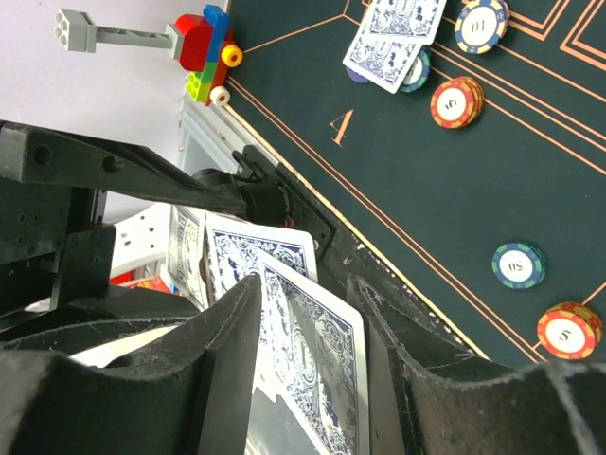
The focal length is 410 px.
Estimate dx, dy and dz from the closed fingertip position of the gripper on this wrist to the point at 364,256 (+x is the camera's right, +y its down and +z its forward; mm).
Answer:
(72, 6, 331)

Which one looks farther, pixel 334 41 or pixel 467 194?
pixel 334 41

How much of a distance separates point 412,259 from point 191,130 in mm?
464

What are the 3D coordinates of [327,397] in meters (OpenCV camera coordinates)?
(0.008, 0.059, 0.141)

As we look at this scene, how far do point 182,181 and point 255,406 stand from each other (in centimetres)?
59.8

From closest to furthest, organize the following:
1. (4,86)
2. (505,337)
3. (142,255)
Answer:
(505,337)
(142,255)
(4,86)

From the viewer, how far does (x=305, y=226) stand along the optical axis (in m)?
0.535

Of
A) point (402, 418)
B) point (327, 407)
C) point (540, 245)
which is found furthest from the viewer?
point (540, 245)

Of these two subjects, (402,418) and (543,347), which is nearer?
(402,418)

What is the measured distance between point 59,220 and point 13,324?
0.054 metres

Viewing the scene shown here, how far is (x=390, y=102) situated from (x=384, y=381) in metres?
0.375

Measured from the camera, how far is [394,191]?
0.431 m

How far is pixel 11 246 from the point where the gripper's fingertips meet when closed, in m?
0.133

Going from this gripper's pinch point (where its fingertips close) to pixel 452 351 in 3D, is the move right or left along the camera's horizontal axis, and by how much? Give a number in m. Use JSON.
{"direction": "right", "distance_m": 0.031}

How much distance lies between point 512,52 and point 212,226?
276 mm

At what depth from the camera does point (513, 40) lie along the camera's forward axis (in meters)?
0.321

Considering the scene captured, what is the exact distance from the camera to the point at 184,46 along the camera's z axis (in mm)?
530

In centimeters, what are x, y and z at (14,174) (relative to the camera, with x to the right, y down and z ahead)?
(-11.5, -2.1, 16.2)

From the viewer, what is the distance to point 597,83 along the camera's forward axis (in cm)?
28.6

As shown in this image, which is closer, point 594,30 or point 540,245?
point 594,30

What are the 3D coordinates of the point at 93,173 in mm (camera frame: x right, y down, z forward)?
(-97, -25, 190)

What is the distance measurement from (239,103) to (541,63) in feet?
1.334

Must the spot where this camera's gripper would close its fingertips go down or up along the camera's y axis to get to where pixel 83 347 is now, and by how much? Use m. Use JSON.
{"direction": "down", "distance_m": 0.032}

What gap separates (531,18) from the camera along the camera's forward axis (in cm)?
30.9

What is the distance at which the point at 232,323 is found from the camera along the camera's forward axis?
0.313ft

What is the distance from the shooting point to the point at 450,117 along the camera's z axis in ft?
1.171

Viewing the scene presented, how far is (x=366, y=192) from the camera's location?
0.459 meters
